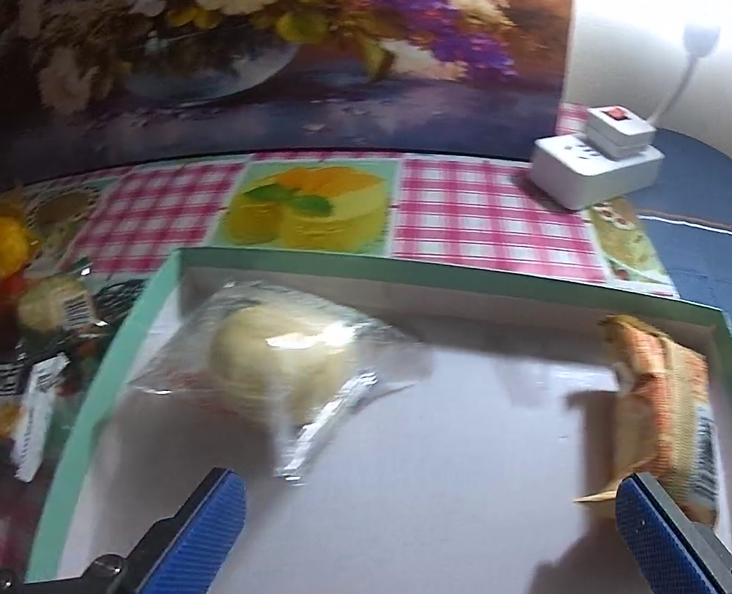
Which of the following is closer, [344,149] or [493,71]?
[493,71]

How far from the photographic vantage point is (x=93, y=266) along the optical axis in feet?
0.902

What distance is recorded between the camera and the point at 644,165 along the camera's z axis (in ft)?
0.929

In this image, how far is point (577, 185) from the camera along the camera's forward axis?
26.6 centimetres

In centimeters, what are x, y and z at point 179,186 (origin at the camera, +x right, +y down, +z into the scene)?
(-15.1, -9.0, 32.8)

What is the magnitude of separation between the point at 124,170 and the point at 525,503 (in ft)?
1.350

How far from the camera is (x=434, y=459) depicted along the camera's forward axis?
0.563 ft

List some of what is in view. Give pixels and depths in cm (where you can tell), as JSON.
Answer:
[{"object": "white power strip", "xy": [593, 158], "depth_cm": 27.0}, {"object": "shallow green-rimmed box", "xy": [79, 440], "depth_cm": 15.9}, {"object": "orange-wrapped snack", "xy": [665, 404], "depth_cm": 13.4}, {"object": "clear-wrapped pale bun", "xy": [275, 357]}]

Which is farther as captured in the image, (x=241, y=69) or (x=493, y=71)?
(x=241, y=69)

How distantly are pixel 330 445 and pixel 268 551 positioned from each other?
5.2 cm

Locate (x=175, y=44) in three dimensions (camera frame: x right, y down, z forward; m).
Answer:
(-0.165, -0.212, 0.304)

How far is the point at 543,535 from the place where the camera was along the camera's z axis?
0.145 m

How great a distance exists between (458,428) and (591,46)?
396mm

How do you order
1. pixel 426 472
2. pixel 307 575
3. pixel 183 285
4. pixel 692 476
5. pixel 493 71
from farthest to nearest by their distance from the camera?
pixel 493 71 > pixel 183 285 > pixel 426 472 > pixel 307 575 > pixel 692 476

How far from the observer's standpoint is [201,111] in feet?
1.103

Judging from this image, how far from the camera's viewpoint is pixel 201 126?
0.343 m

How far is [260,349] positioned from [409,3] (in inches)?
10.44

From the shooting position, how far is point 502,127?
1.022 feet
